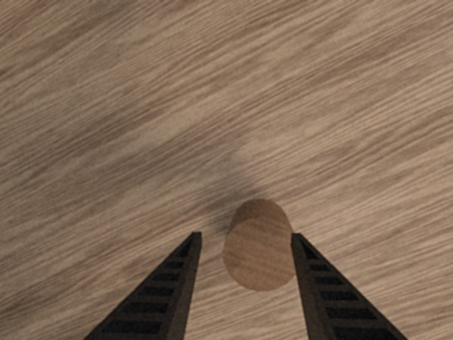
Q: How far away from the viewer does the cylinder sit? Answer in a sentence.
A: It's roughly 14.9 cm from the lens.
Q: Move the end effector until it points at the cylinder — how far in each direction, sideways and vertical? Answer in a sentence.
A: Move the gripper 0.8 cm to the right and 1.6 cm down.
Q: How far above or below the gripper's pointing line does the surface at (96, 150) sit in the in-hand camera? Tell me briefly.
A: 1.6 cm up relative to the gripper axis.
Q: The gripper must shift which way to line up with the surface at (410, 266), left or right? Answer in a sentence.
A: For the surface at (410, 266), it's right.
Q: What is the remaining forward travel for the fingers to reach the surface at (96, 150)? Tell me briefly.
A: 8.2 cm in the pointing direction.
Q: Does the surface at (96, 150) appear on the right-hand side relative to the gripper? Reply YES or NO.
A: NO.
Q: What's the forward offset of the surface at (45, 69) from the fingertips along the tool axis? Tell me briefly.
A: Still 10.0 cm.
